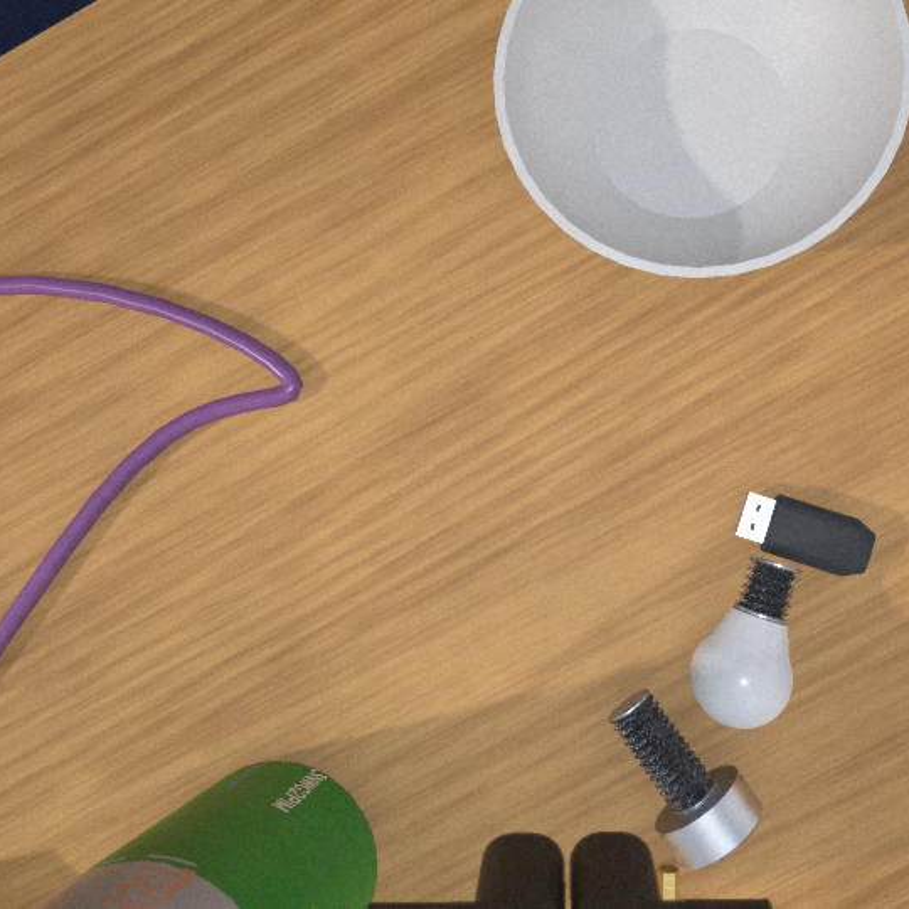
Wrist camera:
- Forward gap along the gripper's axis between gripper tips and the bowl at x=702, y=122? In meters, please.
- 0.153 m
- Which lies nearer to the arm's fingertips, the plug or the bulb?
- the bulb
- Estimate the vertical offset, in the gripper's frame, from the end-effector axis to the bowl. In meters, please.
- 0.165 m up
